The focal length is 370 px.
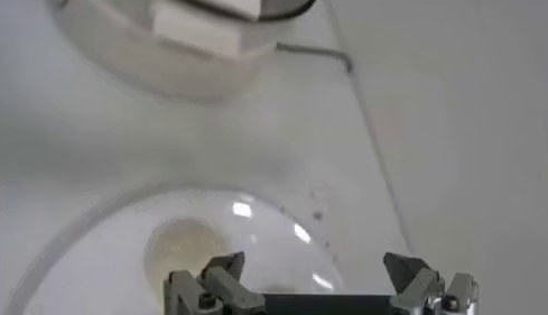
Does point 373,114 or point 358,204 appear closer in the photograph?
point 358,204

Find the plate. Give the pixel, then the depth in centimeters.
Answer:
(71, 300), 29.9 centimeters

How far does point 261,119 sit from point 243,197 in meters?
0.14

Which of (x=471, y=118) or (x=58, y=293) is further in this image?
(x=471, y=118)

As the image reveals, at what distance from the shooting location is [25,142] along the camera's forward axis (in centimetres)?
35.7

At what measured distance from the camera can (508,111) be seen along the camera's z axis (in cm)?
42.3

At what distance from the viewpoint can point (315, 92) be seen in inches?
23.00

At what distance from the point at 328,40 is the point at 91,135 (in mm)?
435

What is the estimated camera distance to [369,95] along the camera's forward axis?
0.63 m

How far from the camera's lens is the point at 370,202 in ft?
1.72

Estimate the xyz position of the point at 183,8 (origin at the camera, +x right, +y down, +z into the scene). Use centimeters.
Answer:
(-7.6, -12.5, 32.5)

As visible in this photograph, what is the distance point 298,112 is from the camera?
1.795 ft

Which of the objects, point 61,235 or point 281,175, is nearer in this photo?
point 61,235

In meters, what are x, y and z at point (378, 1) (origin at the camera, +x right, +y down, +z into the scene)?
(0.176, -0.261, 0.624)

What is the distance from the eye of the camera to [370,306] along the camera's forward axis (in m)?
0.15

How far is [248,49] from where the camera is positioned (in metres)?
0.39

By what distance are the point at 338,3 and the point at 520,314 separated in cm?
59.4

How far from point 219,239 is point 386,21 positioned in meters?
0.45

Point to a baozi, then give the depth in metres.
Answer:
(183, 246), 0.364 metres
